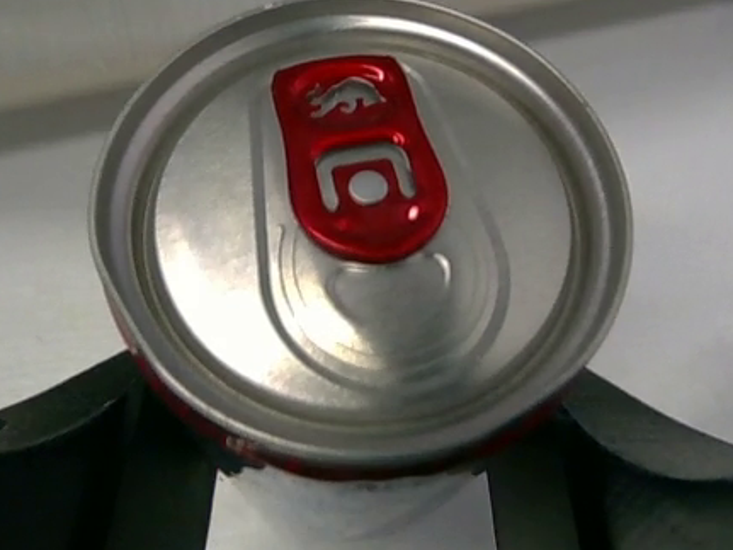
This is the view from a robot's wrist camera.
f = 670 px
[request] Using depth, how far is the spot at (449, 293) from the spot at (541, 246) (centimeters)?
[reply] around 1.6cm
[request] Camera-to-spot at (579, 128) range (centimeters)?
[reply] around 9.9cm
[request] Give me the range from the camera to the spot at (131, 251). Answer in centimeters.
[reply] around 9.2cm
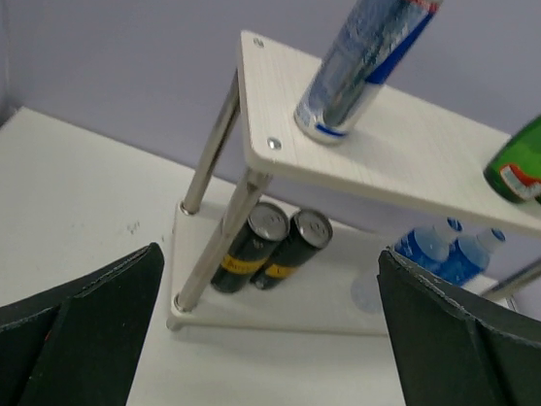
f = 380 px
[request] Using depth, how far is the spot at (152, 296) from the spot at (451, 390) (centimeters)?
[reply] around 10.5cm
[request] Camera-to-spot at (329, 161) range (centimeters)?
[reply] around 31.9cm
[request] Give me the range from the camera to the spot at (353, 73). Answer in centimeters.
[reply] around 28.5cm
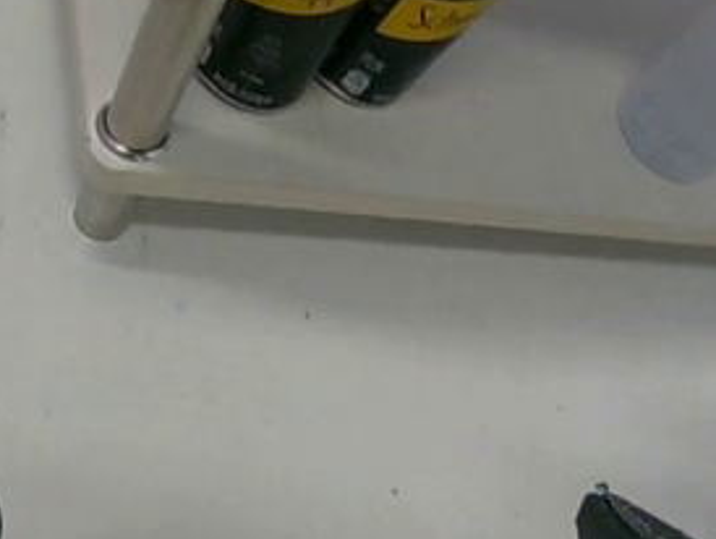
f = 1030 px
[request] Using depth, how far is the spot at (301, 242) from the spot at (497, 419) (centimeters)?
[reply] around 13.2cm
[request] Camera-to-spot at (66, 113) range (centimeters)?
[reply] around 49.1cm
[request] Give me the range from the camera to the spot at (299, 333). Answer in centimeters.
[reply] around 48.7cm
